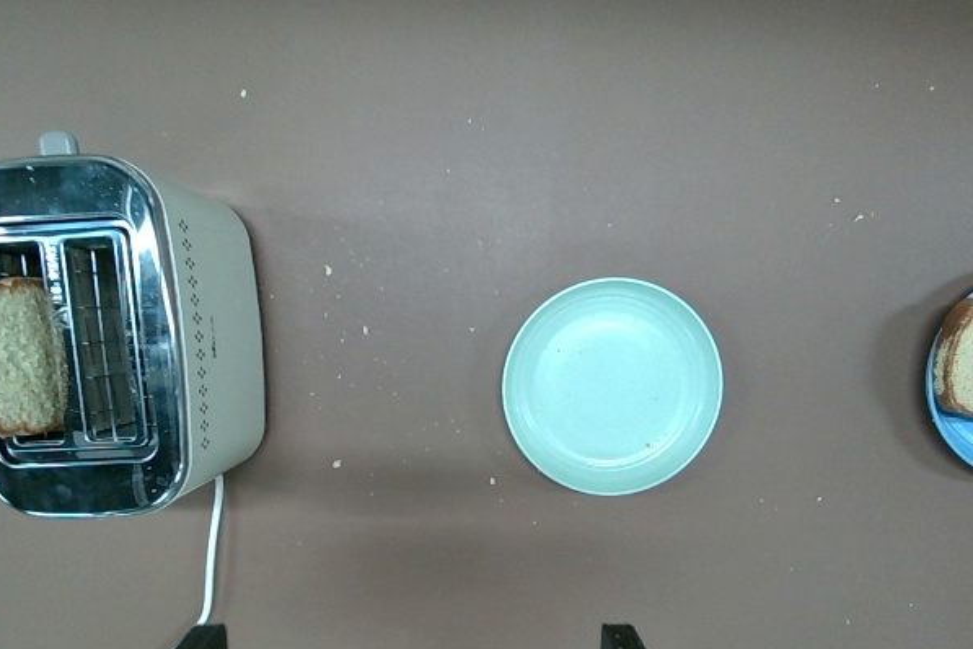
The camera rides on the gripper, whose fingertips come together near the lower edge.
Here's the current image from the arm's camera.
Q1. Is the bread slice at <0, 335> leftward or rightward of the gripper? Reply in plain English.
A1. To center on the bread slice at <0, 335>, the arm must translate left.

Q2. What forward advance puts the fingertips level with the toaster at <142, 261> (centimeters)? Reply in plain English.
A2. Moving straight along its axis, the tool tip reaches the level of the toaster at <142, 261> after 26.5 centimeters.

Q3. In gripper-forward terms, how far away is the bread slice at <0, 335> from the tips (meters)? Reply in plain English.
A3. Counting only the direction the gripper points, the bread slice at <0, 335> is ahead of the jaw tips by 0.250 meters.

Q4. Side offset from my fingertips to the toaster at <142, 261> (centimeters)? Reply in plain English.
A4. The off-center distance of the toaster at <142, 261> from the gripper centerline is 19.9 centimeters to the left.

